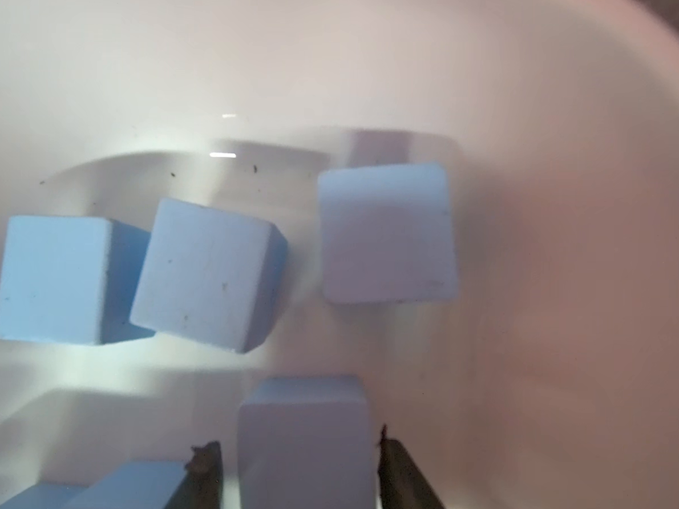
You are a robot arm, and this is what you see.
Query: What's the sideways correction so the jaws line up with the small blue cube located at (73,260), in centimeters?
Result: 5.6 centimeters left
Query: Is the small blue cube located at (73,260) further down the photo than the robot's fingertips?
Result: no
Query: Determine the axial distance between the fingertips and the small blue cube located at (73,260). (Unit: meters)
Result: approximately 0.021 meters
